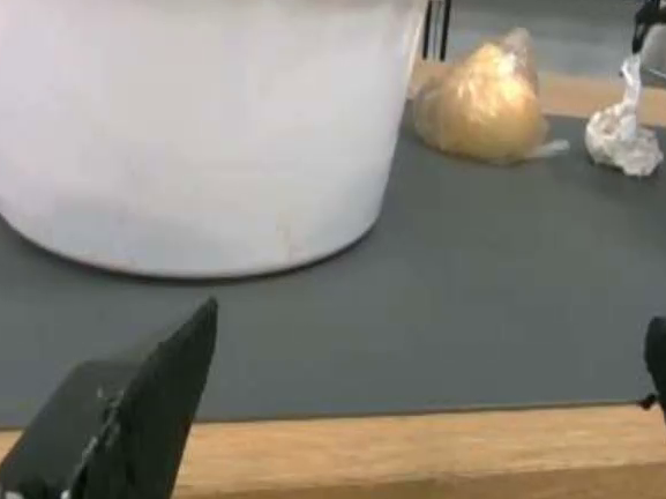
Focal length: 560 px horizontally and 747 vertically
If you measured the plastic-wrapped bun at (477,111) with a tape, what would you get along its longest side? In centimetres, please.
I'd say 9.0 centimetres.

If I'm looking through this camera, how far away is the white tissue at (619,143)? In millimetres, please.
I'd say 430 millimetres.

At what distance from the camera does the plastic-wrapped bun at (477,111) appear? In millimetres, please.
Its depth is about 390 millimetres.

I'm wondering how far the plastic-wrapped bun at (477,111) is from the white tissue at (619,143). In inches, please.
They're about 4.8 inches apart.

